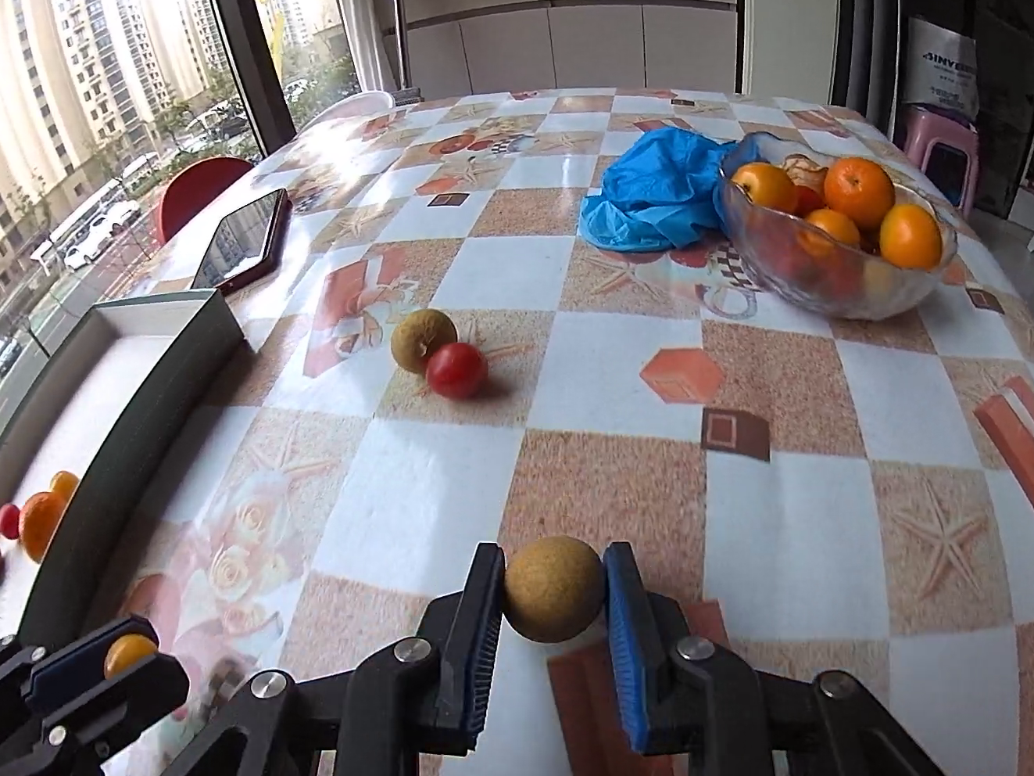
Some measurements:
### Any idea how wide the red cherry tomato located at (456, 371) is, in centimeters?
~2.2 cm

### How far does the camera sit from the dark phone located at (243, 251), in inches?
~11.3 in

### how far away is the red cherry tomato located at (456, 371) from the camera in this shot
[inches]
~6.7 in

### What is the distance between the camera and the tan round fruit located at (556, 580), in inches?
~4.1 in

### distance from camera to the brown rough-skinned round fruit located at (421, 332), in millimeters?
~175 mm

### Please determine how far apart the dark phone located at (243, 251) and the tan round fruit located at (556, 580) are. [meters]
~0.342 m

